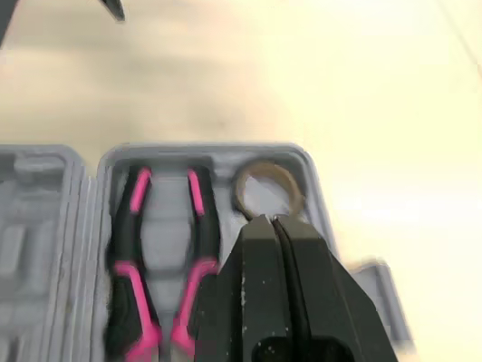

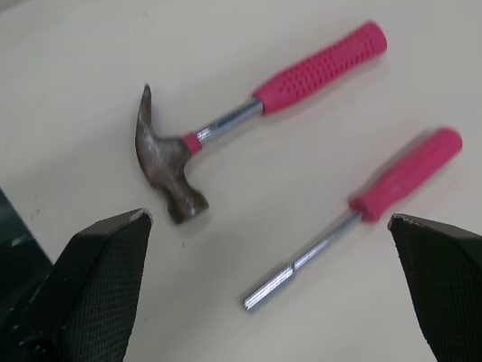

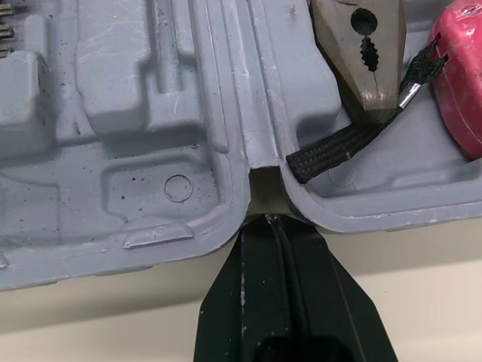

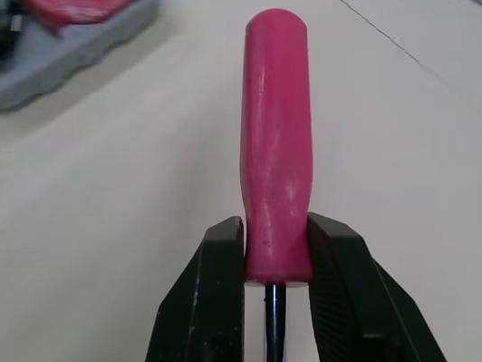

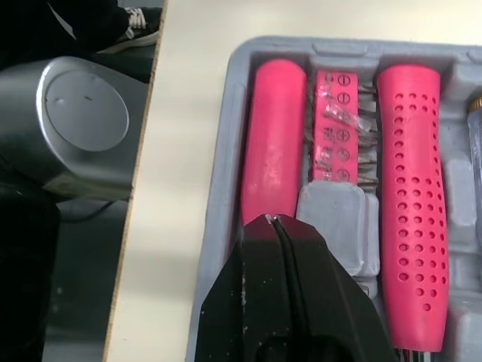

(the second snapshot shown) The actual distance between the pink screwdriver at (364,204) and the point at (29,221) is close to 17.0 centimetres.
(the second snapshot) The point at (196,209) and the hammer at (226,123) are 4.8 centimetres apart.
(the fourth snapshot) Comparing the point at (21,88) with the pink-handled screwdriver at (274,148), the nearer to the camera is the pink-handled screwdriver at (274,148).
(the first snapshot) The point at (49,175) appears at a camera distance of 18.3 centimetres.
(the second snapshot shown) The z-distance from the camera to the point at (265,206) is 18.6 centimetres.
